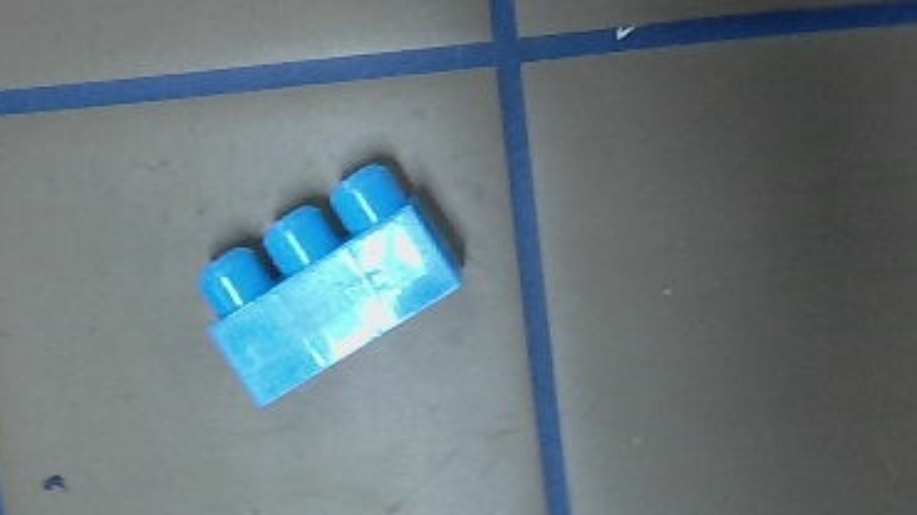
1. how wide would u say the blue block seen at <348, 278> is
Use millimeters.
59mm
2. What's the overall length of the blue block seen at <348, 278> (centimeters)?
9cm
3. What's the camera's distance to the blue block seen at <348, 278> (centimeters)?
44cm
